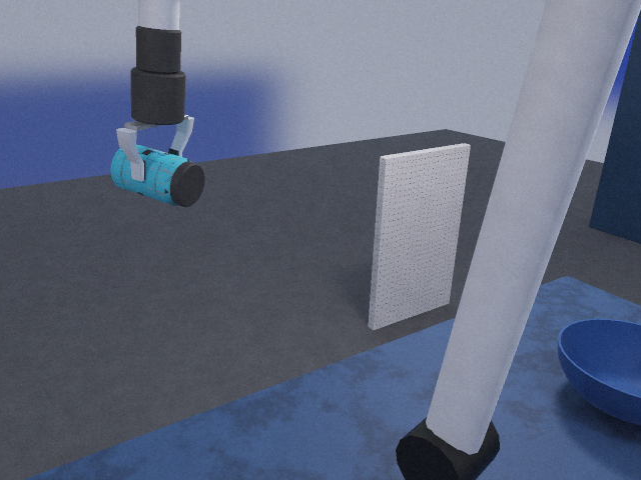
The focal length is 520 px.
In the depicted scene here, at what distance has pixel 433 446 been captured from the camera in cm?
45.3

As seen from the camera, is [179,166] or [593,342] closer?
[179,166]

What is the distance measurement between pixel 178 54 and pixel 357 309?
188.5cm

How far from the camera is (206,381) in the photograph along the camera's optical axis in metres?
1.899

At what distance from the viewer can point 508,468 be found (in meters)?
0.611

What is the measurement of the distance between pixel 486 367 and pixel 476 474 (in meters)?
0.116

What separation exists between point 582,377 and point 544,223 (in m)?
0.403

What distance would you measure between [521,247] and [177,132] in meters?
0.537

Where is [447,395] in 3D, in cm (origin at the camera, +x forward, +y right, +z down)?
(44.1, 10.4, 12.9)

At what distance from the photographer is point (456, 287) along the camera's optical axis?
8.704 ft

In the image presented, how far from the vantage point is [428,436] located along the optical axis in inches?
18.10

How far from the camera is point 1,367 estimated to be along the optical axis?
6.312 ft

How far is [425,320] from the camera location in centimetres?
235.1

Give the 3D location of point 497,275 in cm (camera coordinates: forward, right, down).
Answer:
(38.0, 12.4, 2.5)

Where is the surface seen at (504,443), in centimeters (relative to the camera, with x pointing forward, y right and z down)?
(64.7, 22.0, 24.5)

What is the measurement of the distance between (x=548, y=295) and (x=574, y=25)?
78.3cm

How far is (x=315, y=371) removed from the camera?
76.2 centimetres

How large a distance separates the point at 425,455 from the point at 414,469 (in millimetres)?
24

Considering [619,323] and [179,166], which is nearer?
[179,166]

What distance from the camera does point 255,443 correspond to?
0.627 metres
